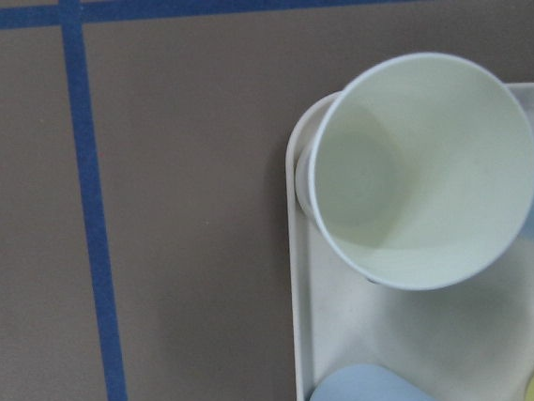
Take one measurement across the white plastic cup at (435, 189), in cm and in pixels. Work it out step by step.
Real size ≈ 7.6 cm
Edge pixels: (353, 81), (491, 262)
Size in the image = sqrt((491 - 353)^2 + (262 - 81)^2) = 228 px
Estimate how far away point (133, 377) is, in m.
0.223
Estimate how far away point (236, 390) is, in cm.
22.8
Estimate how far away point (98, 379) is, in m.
0.222
